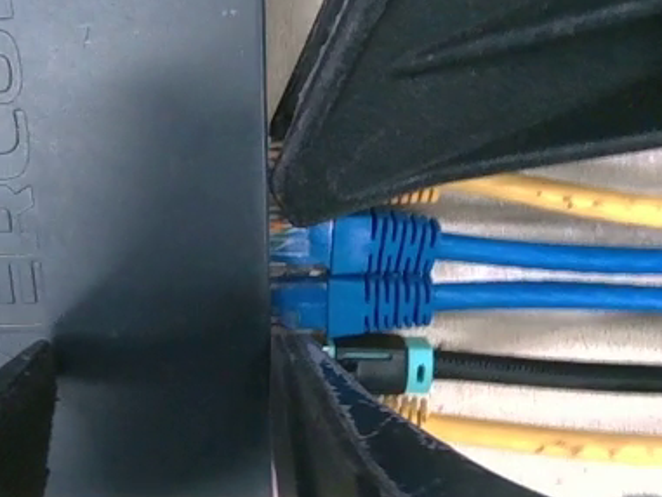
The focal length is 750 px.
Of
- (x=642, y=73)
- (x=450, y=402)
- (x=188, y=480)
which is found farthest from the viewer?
(x=450, y=402)

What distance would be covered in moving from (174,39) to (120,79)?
12 millimetres

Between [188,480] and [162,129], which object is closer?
[162,129]

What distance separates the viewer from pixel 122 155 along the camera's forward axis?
0.443 ft

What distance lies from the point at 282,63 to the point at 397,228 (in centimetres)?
4.3

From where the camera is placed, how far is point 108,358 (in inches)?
5.76

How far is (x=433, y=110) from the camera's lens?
131 mm

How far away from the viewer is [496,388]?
19.0cm

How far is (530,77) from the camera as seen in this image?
0.418 feet

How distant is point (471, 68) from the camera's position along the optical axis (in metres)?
0.126

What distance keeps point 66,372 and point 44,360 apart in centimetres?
2.5

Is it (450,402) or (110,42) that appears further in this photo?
(450,402)

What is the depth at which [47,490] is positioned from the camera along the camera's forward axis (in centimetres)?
15.3

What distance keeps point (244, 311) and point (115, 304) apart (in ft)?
0.083

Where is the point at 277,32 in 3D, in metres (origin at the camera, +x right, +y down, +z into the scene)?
(-0.012, -0.046, 0.158)

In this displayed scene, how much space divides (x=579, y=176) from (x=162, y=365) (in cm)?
10.1

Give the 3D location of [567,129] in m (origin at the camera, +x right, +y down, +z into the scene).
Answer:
(0.038, -0.020, 0.130)

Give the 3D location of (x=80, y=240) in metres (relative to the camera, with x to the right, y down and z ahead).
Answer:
(-0.048, -0.001, 0.138)

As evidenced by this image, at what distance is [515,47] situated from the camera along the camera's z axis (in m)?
0.122

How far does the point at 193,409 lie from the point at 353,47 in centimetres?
7.8

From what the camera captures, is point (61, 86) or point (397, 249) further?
point (397, 249)

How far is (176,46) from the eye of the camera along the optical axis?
0.428 feet

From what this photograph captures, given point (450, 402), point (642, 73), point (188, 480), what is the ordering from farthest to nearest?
point (450, 402), point (188, 480), point (642, 73)
